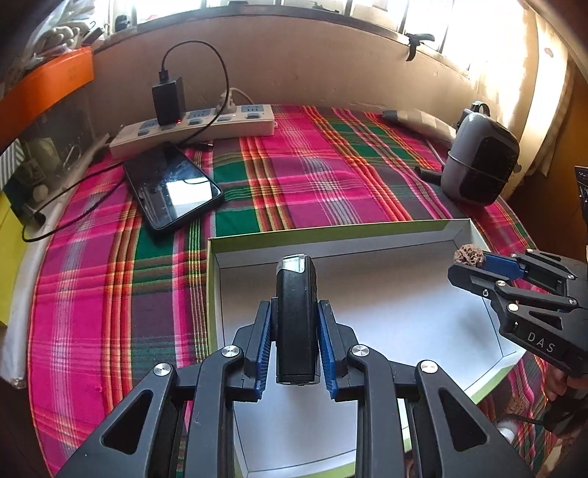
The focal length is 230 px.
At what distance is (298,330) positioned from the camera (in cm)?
9.8

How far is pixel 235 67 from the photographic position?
315 millimetres

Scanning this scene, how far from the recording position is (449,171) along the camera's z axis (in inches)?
9.16

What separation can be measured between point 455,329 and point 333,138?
0.297 metres

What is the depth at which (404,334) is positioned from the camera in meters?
0.144

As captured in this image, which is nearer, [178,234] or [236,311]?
[236,311]

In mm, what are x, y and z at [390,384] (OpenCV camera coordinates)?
(30, 42, 58)

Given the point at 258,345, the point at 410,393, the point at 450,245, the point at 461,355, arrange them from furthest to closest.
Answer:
the point at 450,245 → the point at 461,355 → the point at 258,345 → the point at 410,393

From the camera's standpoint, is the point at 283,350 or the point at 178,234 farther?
the point at 178,234

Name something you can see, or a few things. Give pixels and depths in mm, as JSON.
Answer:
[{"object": "phone", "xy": [173, 188], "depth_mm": 196}, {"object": "power strip", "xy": [195, 129], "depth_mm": 254}]

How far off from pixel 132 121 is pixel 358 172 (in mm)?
445

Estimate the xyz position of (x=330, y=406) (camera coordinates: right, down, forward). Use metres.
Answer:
(0.022, 0.095, 0.113)

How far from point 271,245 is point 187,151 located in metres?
0.208

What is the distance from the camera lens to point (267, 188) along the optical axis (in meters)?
0.218

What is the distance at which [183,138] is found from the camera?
0.844 ft

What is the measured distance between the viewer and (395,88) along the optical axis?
0.401 meters

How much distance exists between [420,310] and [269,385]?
4.98 inches

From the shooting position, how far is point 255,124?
0.893ft
